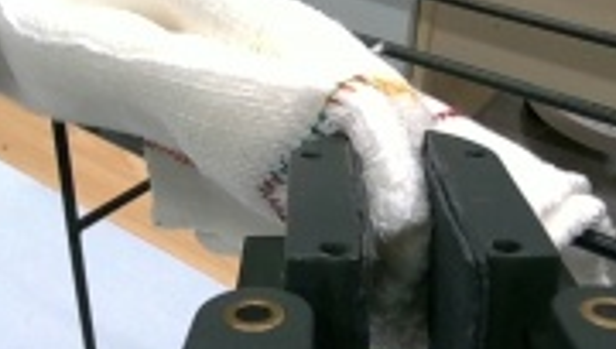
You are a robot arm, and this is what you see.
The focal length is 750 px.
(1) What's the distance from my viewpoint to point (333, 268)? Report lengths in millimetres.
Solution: approximately 74 millimetres
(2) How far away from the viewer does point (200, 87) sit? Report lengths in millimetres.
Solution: approximately 124 millimetres
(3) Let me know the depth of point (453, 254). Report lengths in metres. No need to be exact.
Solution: approximately 0.08 metres
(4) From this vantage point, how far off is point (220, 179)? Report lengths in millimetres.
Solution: approximately 131 millimetres
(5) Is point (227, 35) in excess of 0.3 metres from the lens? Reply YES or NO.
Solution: NO
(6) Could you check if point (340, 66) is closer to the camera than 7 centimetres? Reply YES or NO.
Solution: NO
